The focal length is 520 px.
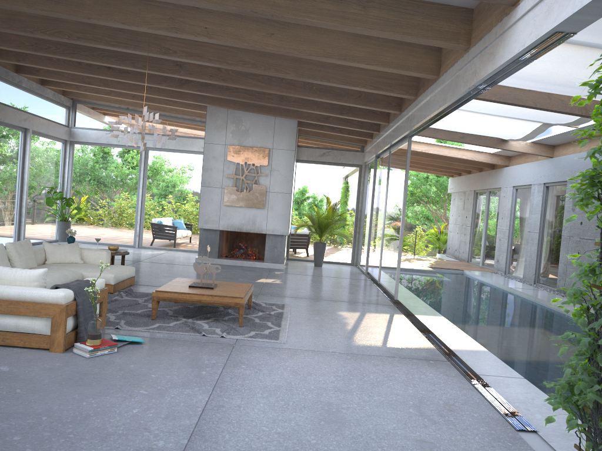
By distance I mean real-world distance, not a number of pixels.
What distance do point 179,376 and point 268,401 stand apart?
827mm

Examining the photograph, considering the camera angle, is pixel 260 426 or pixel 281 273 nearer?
pixel 260 426

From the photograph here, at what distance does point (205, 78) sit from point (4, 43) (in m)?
3.37

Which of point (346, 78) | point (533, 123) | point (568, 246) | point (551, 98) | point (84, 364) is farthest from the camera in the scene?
point (568, 246)

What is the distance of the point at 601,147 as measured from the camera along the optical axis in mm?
2512

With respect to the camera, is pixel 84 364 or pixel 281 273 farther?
pixel 281 273

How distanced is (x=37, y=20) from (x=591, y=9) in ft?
23.7

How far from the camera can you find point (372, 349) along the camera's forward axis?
5.45 metres

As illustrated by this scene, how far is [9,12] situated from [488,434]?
8.08 meters

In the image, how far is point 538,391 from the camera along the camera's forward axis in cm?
449

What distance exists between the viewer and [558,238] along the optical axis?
11846 mm

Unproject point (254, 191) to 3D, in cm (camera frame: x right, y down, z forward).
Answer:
(-103, -75, 1164)

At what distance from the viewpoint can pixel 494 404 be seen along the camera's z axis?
4.07 m

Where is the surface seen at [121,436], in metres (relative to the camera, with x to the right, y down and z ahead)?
(-1.04, 1.23, 3.03)

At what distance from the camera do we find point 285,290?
28.9 ft

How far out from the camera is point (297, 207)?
45.4 ft

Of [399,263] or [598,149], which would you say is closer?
[598,149]

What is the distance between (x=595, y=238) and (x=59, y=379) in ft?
32.7

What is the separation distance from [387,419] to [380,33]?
3.62 meters

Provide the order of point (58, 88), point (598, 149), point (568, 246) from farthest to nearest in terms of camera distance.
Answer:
point (58, 88), point (568, 246), point (598, 149)

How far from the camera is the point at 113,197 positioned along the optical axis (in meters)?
13.8

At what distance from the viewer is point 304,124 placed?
477 inches

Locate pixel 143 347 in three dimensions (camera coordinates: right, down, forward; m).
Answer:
(-1.46, 1.13, 4.82)
